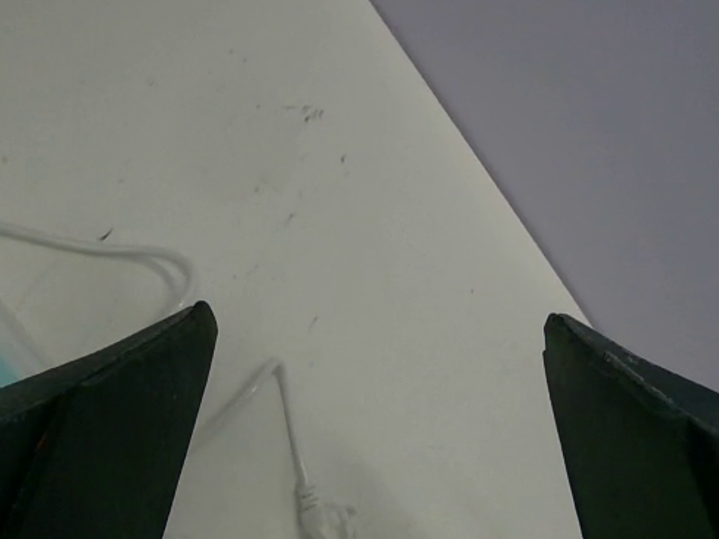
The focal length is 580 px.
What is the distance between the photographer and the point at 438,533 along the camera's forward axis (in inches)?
19.59

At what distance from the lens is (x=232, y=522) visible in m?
0.39

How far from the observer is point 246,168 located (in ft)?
1.50

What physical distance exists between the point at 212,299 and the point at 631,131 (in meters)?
0.43

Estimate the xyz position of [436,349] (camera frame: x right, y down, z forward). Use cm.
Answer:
(7.4, 7.6, 54.7)

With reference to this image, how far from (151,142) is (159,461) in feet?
1.09

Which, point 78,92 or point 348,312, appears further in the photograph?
point 348,312

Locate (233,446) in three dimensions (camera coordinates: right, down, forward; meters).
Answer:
(-0.085, 0.120, 0.400)

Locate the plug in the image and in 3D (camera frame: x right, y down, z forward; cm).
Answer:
(326, 529), at (-2.4, 19.0, 42.7)

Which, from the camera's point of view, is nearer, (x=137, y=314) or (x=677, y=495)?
(x=677, y=495)

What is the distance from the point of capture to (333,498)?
1.444 ft

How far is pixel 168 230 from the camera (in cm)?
40.5

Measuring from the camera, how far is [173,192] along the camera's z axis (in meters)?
0.41

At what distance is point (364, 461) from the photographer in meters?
0.47

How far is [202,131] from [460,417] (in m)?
0.34

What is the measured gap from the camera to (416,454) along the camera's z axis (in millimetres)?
502

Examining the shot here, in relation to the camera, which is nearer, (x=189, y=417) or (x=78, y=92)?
(x=189, y=417)

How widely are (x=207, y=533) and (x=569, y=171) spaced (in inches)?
19.24
